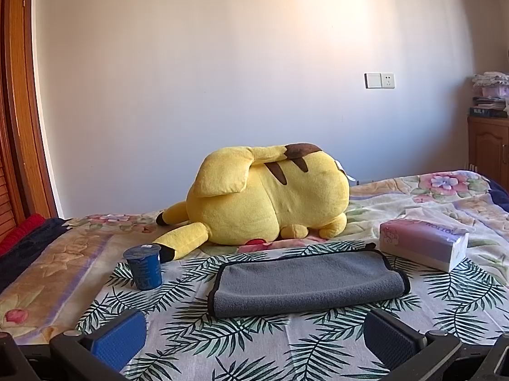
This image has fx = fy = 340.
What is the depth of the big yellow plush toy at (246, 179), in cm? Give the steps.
Real size ≈ 21.5 cm
Edge pixels: (242, 146), (255, 238)
Apparent size = √((255 - 242)² + (238 - 146)²) = 93 px
Distance from the camera = focal length × real size / apparent size = 340 × 21.5 / 93 = 78.6 cm
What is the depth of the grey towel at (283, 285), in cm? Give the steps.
Real size ≈ 28.1 cm
Edge pixels: (209, 295), (398, 272)
Apparent size = √((398 - 209)² + (295 - 272)²) = 190 px
Distance from the camera = focal length × real size / apparent size = 340 × 28.1 / 190 = 50.3 cm
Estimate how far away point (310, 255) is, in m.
0.632
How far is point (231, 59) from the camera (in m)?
1.578
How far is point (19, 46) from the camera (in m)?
1.326
